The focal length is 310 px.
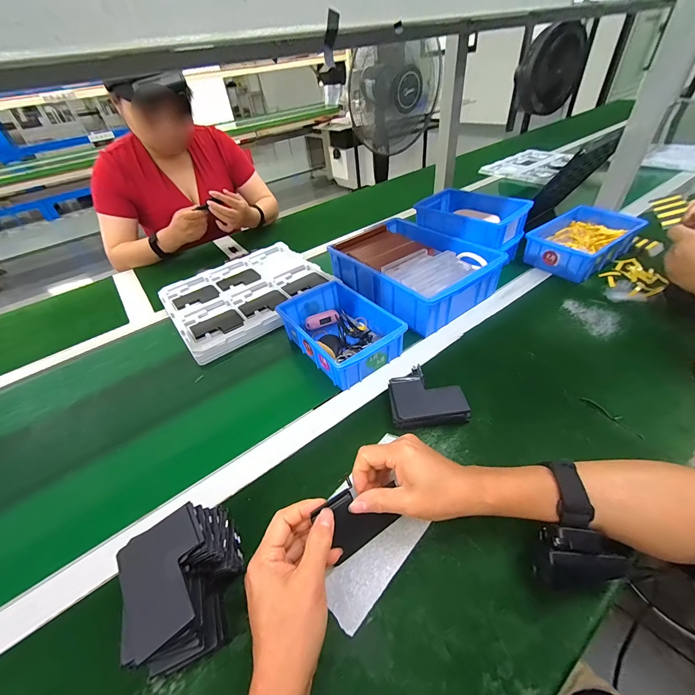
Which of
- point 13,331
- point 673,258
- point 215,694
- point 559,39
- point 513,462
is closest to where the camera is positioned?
point 215,694

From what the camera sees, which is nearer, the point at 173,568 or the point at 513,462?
the point at 173,568

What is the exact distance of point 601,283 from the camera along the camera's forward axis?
61.1 cm

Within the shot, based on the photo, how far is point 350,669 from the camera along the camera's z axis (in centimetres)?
25.4

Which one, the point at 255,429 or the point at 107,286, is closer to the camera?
the point at 255,429

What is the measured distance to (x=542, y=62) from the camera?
1430 millimetres

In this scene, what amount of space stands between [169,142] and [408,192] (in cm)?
66.6

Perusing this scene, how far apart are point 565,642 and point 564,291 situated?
55.0 centimetres

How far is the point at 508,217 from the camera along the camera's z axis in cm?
63.7

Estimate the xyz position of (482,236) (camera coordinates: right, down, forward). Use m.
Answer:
(0.255, -0.210, 0.595)

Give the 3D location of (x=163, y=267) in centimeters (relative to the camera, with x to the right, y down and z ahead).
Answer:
(-49.4, -21.6, 84.5)

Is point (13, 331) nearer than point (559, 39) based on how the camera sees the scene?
Yes

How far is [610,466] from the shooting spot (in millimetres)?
291

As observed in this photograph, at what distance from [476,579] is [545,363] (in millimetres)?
320

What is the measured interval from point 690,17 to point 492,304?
0.49 meters

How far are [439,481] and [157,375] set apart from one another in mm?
489

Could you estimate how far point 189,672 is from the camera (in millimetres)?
263

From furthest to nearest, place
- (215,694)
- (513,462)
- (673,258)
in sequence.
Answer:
1. (673,258)
2. (513,462)
3. (215,694)

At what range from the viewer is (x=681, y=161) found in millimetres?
1180

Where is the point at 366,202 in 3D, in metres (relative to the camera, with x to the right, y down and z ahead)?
(0.060, -0.466, 1.009)

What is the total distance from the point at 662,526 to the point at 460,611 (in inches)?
7.10

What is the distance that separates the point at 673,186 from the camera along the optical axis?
1077mm

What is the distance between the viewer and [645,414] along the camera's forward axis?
0.40 m
